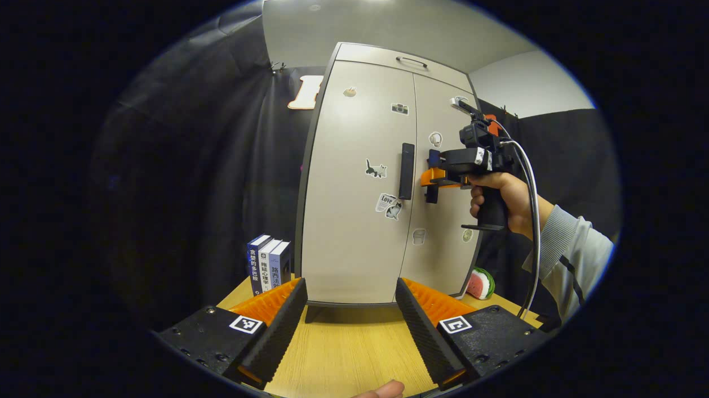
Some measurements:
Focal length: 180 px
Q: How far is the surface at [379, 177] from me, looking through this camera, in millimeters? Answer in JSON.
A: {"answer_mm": 393}
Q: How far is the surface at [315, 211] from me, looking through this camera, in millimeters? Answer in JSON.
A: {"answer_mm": 379}
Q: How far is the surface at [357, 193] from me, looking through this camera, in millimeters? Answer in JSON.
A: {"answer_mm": 389}
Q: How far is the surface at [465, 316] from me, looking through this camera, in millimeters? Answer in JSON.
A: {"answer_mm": 63}
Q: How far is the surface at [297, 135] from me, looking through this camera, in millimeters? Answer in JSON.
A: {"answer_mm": 778}
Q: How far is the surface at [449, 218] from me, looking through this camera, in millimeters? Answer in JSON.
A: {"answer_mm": 417}
